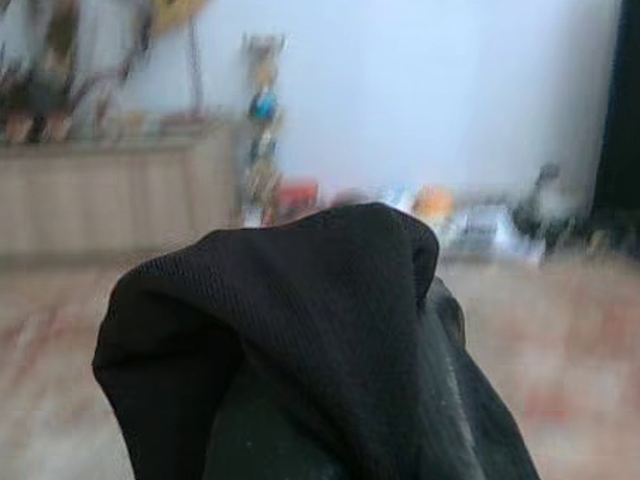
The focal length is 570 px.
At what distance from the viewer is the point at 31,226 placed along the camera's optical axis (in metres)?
0.941

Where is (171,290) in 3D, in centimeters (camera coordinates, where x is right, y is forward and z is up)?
(-1.9, 7.2, -0.6)

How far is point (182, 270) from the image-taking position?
0.238 ft

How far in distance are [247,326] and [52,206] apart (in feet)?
3.194

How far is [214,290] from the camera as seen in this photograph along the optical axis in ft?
0.227

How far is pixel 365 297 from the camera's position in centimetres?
6.7

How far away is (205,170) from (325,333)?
3.285 feet

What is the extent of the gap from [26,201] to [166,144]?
0.256 meters

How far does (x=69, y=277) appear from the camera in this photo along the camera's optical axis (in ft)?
2.496

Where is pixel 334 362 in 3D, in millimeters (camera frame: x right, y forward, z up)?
(1, 60, -13)

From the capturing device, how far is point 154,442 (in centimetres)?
8.8

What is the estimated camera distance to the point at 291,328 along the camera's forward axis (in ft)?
0.206

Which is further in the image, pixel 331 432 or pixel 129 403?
pixel 129 403

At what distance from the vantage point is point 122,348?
85mm

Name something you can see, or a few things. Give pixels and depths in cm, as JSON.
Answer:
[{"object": "black garment", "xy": [325, 381], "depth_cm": 5.9}]

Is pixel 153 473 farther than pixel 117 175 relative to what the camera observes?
No

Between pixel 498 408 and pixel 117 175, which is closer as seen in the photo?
pixel 498 408

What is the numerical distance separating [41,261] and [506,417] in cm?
102.8
